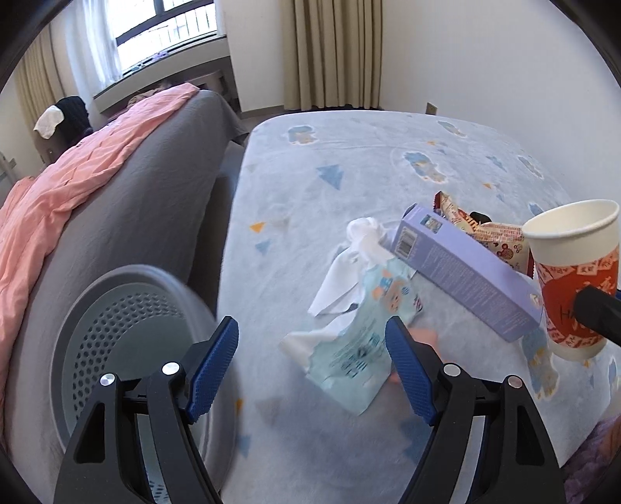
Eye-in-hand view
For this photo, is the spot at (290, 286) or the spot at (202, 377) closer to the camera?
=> spot at (202, 377)
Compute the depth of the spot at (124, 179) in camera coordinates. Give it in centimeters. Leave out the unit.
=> 33.9
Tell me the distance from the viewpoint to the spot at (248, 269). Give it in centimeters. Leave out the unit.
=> 21.5
